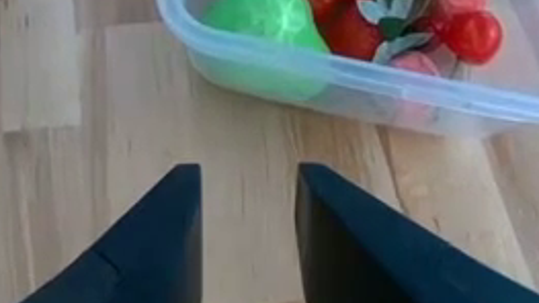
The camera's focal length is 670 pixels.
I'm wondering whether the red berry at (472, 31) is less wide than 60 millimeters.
yep
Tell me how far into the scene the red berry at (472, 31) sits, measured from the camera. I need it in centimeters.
It's roughly 30.4 centimeters from the lens.
